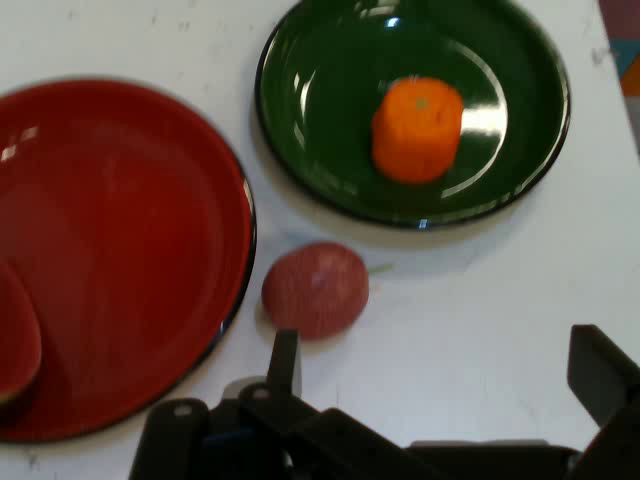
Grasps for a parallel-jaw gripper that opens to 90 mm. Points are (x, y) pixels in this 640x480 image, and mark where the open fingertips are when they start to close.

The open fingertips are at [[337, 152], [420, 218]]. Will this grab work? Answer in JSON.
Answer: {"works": false, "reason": "misses"}

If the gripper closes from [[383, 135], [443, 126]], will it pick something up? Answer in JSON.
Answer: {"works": false, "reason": "too_narrow"}

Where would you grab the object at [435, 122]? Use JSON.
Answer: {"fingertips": [[359, 136], [468, 137]]}

